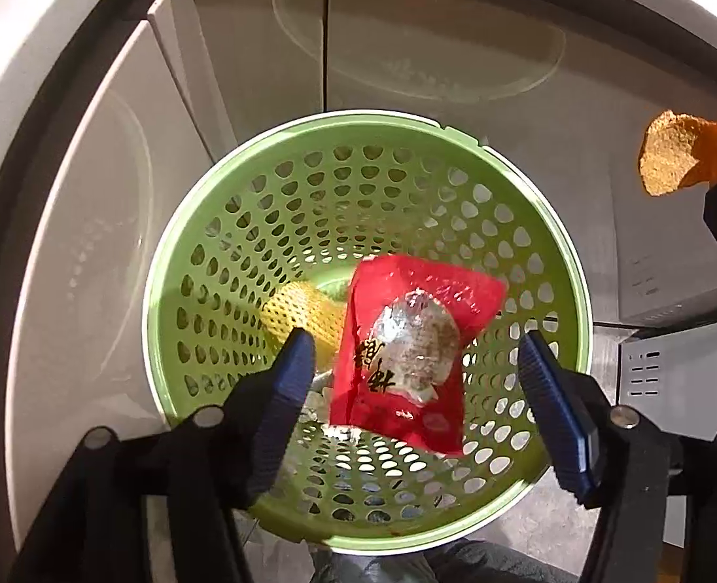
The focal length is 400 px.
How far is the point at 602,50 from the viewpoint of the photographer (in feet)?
0.504

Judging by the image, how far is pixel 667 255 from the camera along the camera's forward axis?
0.445 meters

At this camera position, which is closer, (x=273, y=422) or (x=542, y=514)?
(x=273, y=422)

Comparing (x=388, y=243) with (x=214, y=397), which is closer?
(x=214, y=397)

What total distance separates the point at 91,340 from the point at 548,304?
27.3cm

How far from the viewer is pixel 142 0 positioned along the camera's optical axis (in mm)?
130

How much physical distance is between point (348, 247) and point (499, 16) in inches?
12.00

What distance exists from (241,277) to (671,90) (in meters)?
0.342

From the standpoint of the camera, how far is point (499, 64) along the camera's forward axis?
19.3cm

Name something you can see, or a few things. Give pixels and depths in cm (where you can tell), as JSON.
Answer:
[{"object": "green perforated basket", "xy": [227, 223], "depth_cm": 26.5}, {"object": "red snack wrapper", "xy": [424, 300]}, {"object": "yellow peel", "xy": [299, 313], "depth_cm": 42.9}, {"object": "orange peel", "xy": [679, 150], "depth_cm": 8.0}]

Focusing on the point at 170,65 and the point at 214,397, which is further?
the point at 214,397

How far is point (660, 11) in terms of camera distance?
10.9cm

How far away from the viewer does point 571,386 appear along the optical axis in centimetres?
8.3

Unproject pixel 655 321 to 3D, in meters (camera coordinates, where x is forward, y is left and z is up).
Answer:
(0.796, -0.719, -0.097)

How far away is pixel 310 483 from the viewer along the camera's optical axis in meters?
0.265

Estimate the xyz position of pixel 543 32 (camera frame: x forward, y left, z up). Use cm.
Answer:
(15.6, -9.0, 12.9)

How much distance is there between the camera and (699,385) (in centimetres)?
61.3

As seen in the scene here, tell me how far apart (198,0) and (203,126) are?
0.092 metres
